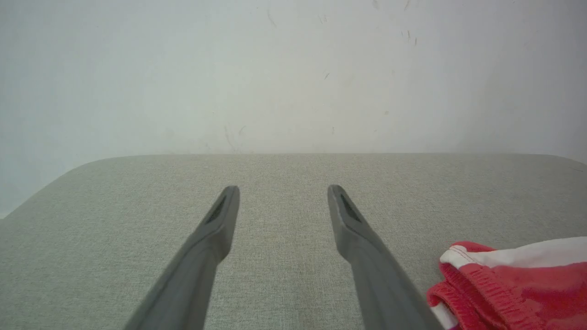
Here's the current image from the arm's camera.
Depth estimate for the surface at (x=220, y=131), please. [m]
0.559
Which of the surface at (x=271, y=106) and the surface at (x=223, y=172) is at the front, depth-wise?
surface at (x=223, y=172)
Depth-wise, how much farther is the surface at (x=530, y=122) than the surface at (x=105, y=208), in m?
0.278
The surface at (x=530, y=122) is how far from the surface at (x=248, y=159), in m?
0.728
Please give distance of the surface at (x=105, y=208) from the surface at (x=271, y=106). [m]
0.364
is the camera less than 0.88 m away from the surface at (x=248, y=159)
Yep.
